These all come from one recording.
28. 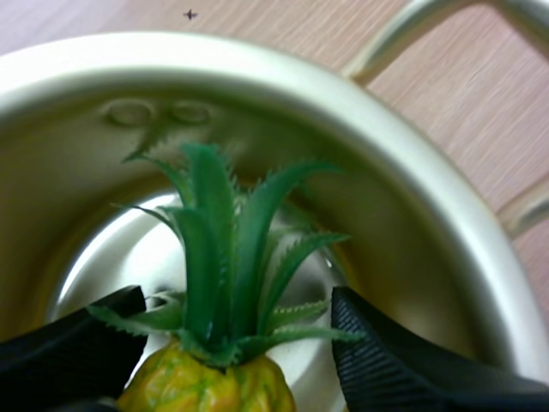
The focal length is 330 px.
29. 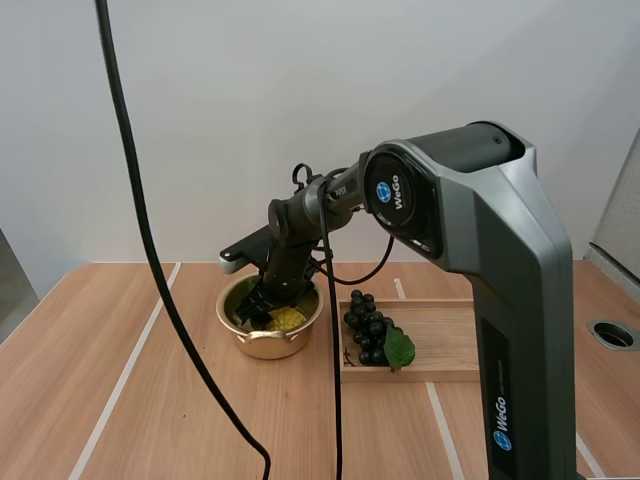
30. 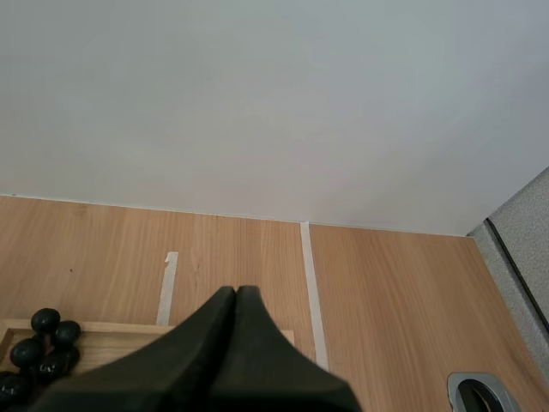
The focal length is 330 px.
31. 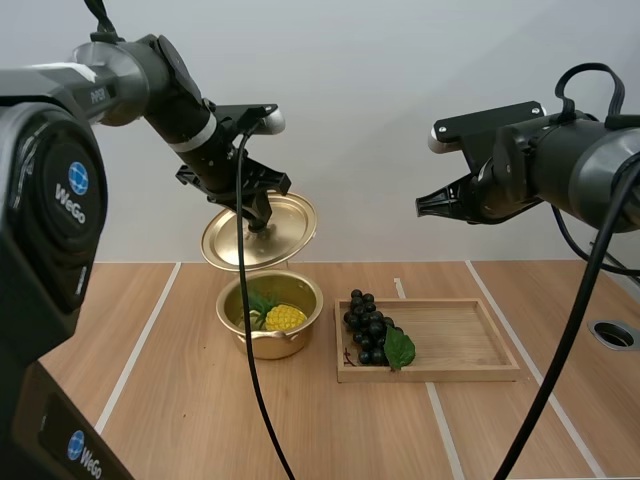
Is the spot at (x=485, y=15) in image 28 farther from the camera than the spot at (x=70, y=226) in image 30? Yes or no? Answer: no
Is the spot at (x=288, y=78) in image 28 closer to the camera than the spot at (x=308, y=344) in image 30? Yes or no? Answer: yes
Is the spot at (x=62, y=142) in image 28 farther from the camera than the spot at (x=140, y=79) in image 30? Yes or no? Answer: no
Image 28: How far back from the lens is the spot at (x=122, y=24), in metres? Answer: 0.14 m
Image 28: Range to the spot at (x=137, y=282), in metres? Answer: 0.13 m
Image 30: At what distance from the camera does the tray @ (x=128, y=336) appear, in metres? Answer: 0.31 m
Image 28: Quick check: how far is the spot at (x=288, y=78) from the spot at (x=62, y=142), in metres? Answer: 0.06 m
